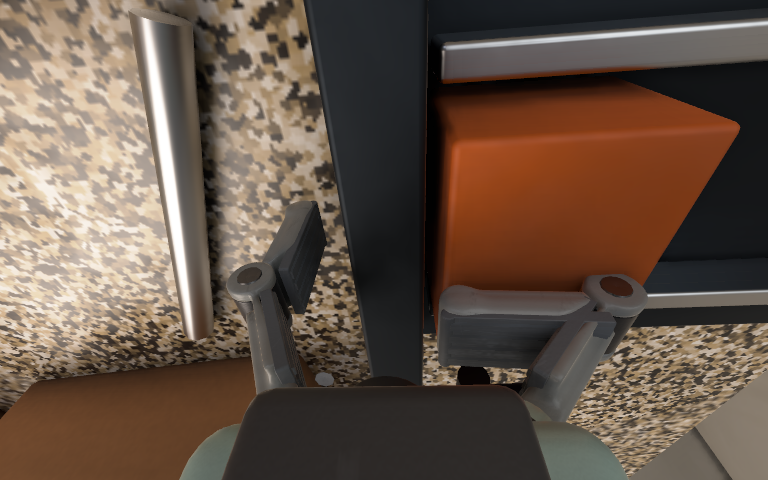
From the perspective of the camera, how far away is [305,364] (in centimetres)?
24.8

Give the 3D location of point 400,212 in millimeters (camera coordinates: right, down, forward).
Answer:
(4, -7, 84)

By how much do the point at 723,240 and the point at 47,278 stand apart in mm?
373

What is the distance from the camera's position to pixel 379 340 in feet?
0.394

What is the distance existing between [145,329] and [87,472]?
0.292ft

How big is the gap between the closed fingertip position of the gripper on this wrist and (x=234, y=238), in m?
0.098

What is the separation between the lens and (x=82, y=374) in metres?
0.271

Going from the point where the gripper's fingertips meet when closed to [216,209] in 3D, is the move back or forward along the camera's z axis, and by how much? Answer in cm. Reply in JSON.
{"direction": "forward", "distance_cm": 2.9}

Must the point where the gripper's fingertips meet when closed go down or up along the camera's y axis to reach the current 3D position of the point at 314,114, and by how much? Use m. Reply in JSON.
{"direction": "up", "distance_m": 0.050}

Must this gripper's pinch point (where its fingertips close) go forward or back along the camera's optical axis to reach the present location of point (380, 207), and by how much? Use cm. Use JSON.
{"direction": "back", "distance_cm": 5.3}

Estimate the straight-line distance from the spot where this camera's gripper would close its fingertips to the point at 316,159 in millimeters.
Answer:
51

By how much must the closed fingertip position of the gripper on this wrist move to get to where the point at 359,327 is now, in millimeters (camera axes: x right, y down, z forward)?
(-23, 66, 90)

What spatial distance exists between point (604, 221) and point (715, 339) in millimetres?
252

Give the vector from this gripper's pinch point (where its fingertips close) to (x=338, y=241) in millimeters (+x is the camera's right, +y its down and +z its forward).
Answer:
(-31, 5, 41)

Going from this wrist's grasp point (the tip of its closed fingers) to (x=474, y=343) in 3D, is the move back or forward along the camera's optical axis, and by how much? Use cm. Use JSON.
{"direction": "back", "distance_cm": 4.7}

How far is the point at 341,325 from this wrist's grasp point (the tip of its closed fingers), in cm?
11.5

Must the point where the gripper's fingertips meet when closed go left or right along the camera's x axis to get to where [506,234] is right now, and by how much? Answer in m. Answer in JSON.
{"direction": "right", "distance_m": 0.026}

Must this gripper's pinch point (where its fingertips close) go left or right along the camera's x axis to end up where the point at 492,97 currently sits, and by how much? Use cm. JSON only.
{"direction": "right", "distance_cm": 2.6}

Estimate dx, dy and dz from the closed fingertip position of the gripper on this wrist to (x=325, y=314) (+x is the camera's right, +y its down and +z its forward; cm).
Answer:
(-4.6, 5.5, 8.1)

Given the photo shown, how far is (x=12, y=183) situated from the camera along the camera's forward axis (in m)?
0.157
